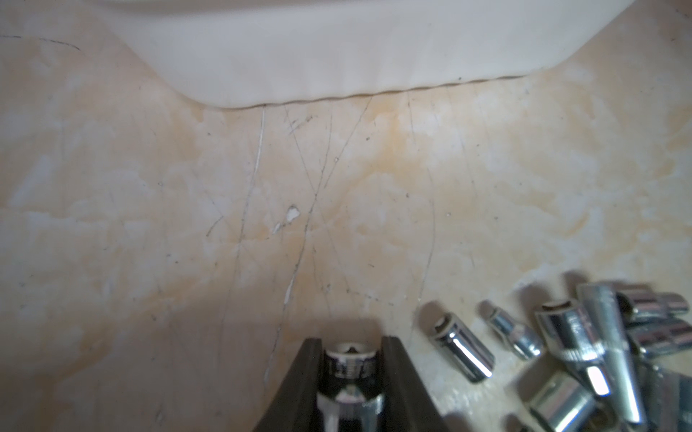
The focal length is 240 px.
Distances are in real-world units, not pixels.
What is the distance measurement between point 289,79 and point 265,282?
0.269 ft

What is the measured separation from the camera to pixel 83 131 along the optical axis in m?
0.12

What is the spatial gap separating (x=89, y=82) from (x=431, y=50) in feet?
0.56

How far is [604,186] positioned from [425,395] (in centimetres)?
13.3

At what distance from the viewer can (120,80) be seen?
12.7 centimetres

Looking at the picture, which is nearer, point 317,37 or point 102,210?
point 317,37

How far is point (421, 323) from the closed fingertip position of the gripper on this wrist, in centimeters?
3.3

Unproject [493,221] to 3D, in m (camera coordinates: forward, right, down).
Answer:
(0.115, 0.068, 0.003)

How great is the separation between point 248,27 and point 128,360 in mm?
126

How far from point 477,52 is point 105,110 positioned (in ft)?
0.59

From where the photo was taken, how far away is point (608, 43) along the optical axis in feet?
0.46

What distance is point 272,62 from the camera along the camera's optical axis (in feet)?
0.31

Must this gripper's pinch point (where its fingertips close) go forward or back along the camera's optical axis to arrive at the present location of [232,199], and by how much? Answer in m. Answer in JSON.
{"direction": "forward", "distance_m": 0.019}

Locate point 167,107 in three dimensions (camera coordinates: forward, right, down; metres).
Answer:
(0.124, -0.093, -0.051)

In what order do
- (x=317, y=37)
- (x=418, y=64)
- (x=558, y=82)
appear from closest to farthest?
1. (x=317, y=37)
2. (x=418, y=64)
3. (x=558, y=82)

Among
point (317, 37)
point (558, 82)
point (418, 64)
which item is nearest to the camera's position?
point (317, 37)

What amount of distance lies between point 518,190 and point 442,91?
0.06m

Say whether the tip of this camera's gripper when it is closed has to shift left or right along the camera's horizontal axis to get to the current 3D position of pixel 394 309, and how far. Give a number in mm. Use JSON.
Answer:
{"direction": "right", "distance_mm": 19}

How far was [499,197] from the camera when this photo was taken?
118 mm

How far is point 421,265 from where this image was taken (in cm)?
10.9

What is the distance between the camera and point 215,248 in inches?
4.27

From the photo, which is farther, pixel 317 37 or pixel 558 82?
pixel 558 82

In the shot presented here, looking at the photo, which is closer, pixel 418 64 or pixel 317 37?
pixel 317 37

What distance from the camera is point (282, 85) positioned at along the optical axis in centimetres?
10.7

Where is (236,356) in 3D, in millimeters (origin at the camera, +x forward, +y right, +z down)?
(99, -46, 55)

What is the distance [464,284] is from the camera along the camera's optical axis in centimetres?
10.8

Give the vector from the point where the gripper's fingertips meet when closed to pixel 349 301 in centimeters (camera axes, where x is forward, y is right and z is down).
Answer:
(1.0, 0.0, -1.5)
